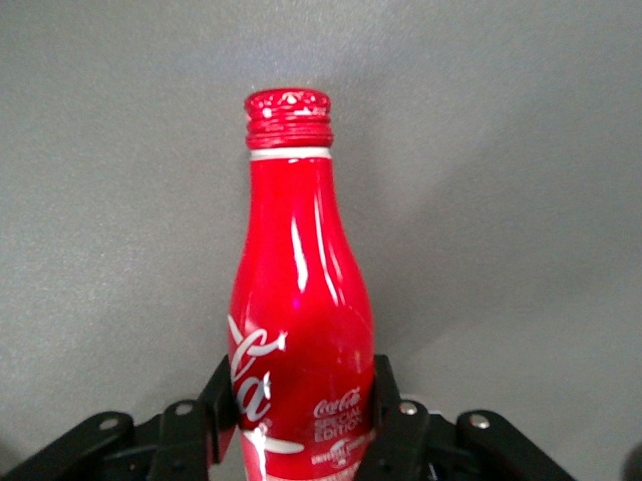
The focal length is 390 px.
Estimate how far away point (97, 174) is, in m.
0.15
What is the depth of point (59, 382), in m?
0.16
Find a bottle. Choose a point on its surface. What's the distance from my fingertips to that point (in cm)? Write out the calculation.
Where the fingertips would meet: at (301, 373), depth ≈ 15.5 cm
Bottle: at (299, 320), depth ≈ 11.0 cm
Ahead = object depth - fingertip depth = 11.0 - 15.5 = -4.5 cm
Right of the fingertips ≈ 0.2 cm
Down from the fingertips ≈ -3.1 cm
Total distance = sqrt(ahead^2 + right^2 + down^2) = sqrt((-4.5)^2 + 0.2^2 + (-3.1)^2) = 5.5 cm
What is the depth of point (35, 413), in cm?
16.2
